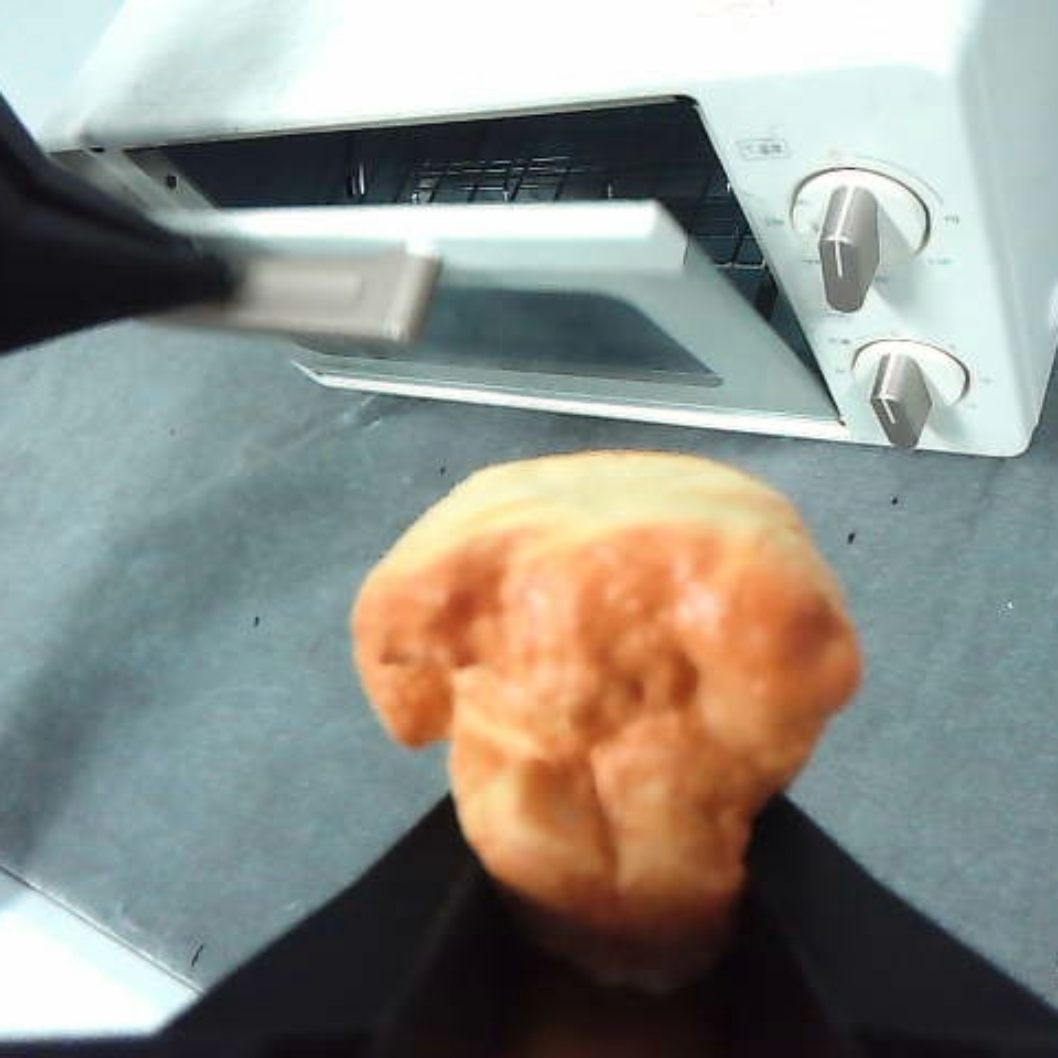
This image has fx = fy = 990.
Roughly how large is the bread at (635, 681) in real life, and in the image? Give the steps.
True span ≈ 4.4 cm
Edges: (485, 469), (746, 838)
Span in pixels = √((746 - 485)² + (838 - 469)²) = 452 px
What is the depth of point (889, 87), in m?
0.22
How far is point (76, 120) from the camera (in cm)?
39.0
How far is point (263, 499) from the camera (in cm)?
55.5
